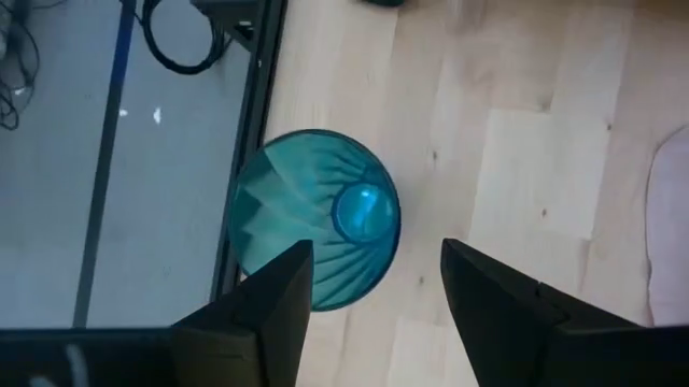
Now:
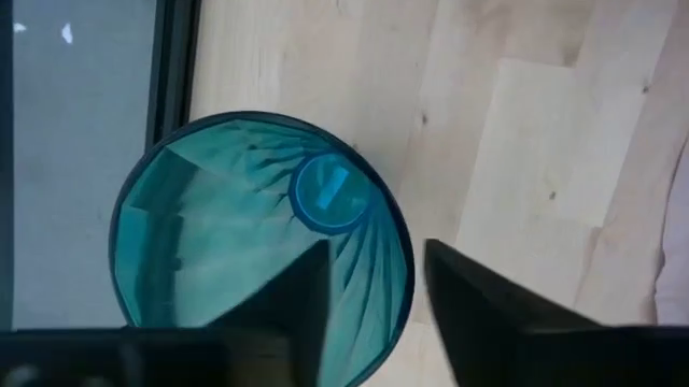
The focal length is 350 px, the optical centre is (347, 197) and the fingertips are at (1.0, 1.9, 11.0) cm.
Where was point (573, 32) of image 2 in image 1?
[544, 86]
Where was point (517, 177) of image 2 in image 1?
[512, 199]
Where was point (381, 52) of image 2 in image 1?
[400, 107]
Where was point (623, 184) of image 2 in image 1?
[603, 203]
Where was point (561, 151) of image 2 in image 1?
[546, 177]
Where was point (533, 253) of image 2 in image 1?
[533, 262]
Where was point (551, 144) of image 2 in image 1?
[537, 172]
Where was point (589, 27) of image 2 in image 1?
[559, 81]
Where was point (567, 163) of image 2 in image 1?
[553, 187]
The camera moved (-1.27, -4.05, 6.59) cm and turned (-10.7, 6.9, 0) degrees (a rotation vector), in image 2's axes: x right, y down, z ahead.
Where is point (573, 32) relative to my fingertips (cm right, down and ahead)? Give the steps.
Same point in image 1: (544, 86)
Lens distortion: small
With the camera's turn undone = (544, 86) rotated by (10.7, -6.9, 0) degrees = (505, 18)
Parallax in x = 505 - 573 = -68 px
Pixels from centre = 505 - 347 = 158 px
Depth = (focal length * move right - pixels from centre * move ahead) / parallax = (350 * (-1.27) - 158 * 6.59) / (-68) = (-444.5 - 1041.22) / (-68) = -1485.72 / (-68) = 21.8 cm
Right of the camera: about 14.3 cm
Down from the camera: about -10.4 cm
From the fingertips = (right, down, depth) - fingertips = (14.3, -10.4, 21.8) - (1.0, 1.9, 11.0) = (13.3, -12.3, 10.8) cm
Would the fingertips close on that exact spot? no
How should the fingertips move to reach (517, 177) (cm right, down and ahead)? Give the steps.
Same point in image 1: (512, 199)
Lens distortion: small
With the camera's turn undone = (512, 199) rotated by (10.7, -6.9, 0) degrees = (465, 134)
Parallax in x = 465 - 517 = -52 px
Pixels from centre = 465 - 347 = 118 px
Depth = (focal length * move right - pixels from centre * move ahead) / parallax = (350 * (-1.27) - 118 * 6.59) / (-52) = (-444.5 - 777.62) / (-52) = -1222.12 / (-52) = 23.5 cm
Right of the camera = (x - centre x) * depth / focal length = (517 - 347) * 23.5 / 350 = 11.4 cm
Down from the camera = (y - centre y) * depth / focal length = (177 - 197) * 23.5 / 350 = -1.3 cm
From the fingertips = (right, down, depth) - fingertips = (11.4, -1.3, 23.5) - (1.0, 1.9, 11.0) = (10.4, -3.2, 12.5) cm
Would the fingertips close on that exact spot? no
